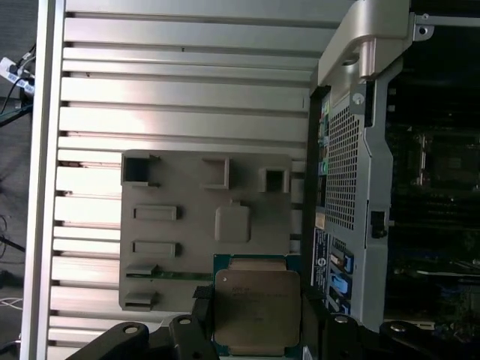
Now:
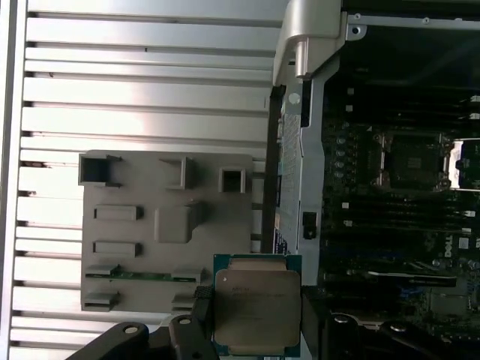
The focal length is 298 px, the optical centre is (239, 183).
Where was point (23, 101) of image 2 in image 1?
[61, 101]
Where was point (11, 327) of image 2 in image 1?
[49, 326]
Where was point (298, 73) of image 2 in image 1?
[363, 74]
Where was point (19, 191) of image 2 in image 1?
[56, 191]
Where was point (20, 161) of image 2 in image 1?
[57, 161]
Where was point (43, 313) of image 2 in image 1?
[81, 312]
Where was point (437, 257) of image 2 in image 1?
[477, 257]
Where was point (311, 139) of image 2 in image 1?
[375, 138]
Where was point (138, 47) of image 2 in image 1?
[175, 47]
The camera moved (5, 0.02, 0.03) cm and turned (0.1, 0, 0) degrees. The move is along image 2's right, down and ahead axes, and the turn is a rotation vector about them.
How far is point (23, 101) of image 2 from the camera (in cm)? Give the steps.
Same point in image 1: (61, 101)
Lens distortion: small
Corrected for the turn = (61, 101) rotated by (-0.1, 0, 0) degrees = (61, 102)
Shift in x = 61 - 23 = 38 px
Pixels from centre = 61 - 239 = -178 px
Depth = (focal length · move right - pixels from centre · move ahead) / shift = (298 · 5 - (-178) · 0.03) / 38 = (1490 - (-5.34)) / 38 = 1495.34 / 38 = 39.4 cm
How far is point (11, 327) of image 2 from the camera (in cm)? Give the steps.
Same point in image 1: (49, 326)
Lens distortion: small
Corrected for the turn = (49, 326) rotated by (-0.1, 0, 0) degrees = (49, 327)
Shift in x = 49 - 11 = 38 px
Pixels from centre = 49 - 239 = -190 px
Depth = (focal length · move right - pixels from centre · move ahead) / shift = (298 · 5 - (-190) · 0.03) / 38 = (1490 - (-5.7)) / 38 = 1495.7 / 38 = 39.4 cm
